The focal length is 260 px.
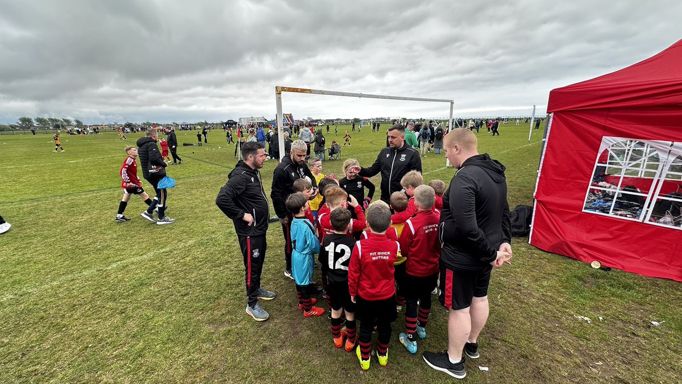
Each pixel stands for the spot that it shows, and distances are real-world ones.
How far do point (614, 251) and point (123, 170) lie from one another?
979cm

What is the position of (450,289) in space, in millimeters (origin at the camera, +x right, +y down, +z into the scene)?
(1009, 896, 2422)

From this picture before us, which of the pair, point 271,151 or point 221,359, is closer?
point 221,359

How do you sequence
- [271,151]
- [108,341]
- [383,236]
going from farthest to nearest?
1. [271,151]
2. [108,341]
3. [383,236]

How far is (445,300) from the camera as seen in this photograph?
8.13 ft

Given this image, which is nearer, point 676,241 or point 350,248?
point 350,248

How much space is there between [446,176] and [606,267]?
271 inches

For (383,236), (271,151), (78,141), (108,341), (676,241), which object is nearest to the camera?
(383,236)

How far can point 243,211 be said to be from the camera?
3111 mm

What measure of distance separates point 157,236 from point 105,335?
119 inches

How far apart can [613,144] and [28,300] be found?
9021mm

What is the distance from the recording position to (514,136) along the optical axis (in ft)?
92.7

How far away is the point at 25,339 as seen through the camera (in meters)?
3.04

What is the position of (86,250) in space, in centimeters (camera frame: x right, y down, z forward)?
(-497, 114, 512)

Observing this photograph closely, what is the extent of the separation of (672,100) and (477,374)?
4.42 m

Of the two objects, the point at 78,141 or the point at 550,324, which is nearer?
the point at 550,324

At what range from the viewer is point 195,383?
8.32 ft

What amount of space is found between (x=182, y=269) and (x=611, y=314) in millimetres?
6208

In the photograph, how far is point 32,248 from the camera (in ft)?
17.0

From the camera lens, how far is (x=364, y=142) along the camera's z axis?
26.8 m

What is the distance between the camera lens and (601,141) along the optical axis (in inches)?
165

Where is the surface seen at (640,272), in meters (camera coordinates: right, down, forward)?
(4.59, 1.23, 4.03)

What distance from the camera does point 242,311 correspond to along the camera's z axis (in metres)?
3.50
